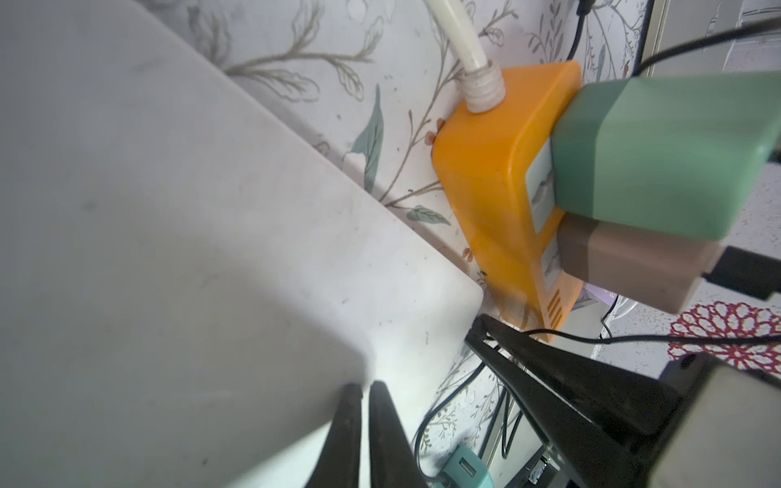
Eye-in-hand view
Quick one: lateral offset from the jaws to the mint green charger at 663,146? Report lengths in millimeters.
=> 78 mm right.
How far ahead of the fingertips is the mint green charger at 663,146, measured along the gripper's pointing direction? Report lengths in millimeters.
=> 13 mm.
